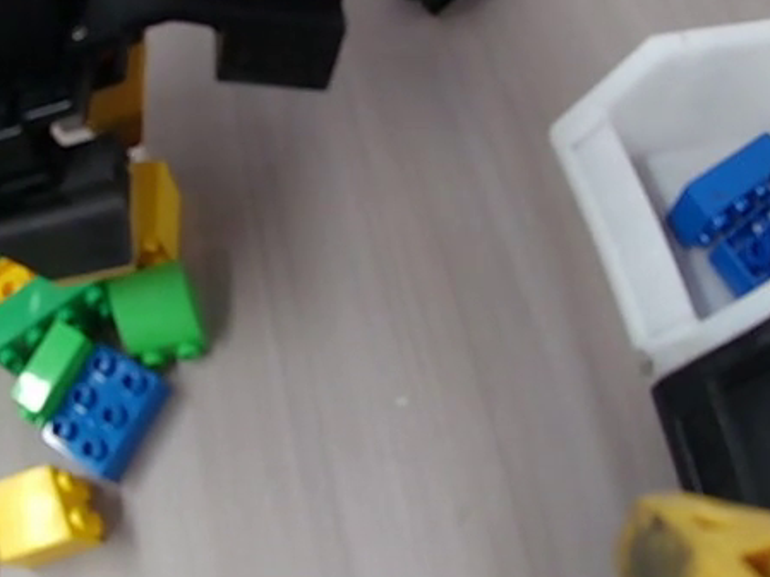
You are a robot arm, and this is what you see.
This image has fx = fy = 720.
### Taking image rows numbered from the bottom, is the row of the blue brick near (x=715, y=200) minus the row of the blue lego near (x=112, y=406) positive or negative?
positive

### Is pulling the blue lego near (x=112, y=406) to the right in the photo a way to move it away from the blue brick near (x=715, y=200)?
no

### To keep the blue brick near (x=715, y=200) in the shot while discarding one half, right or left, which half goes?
left

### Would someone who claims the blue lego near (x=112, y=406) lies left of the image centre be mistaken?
no

